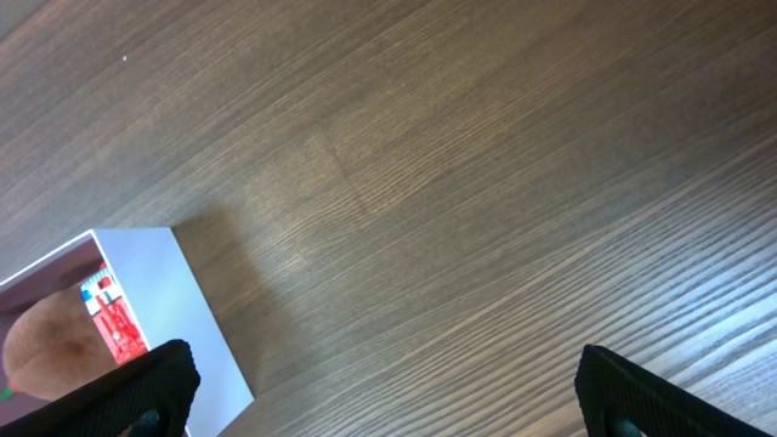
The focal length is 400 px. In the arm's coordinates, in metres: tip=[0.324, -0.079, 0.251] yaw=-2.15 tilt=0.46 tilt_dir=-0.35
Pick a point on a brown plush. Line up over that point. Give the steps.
Brown plush: pixel (57, 357)
Going straight down, the gripper lands at: (419, 261)
Gap right in the image: about -0.294 m
Gap up in the image: about -0.078 m
Image right, in the arm's axes = (cos(yaw), sin(yaw)) = (cos(-2.15), sin(-2.15)) = (-0.547, -0.837)
Image up, in the arm's axes = (-sin(yaw), cos(yaw)) = (0.837, -0.547)
Move = gap right * image right + gap up * image up = -0.294 * (-0.547, -0.837) + (-0.078) * (0.837, -0.547) = (0.096, 0.289) m
New position = tip + move = (0.324, -0.079) + (0.096, 0.289) = (0.420, 0.210) m
Length of the move = sqrt(0.096^2 + 0.289^2) = 0.305 m
Lined up already (within 0.02 m)? 0.305 >= 0.02, so no
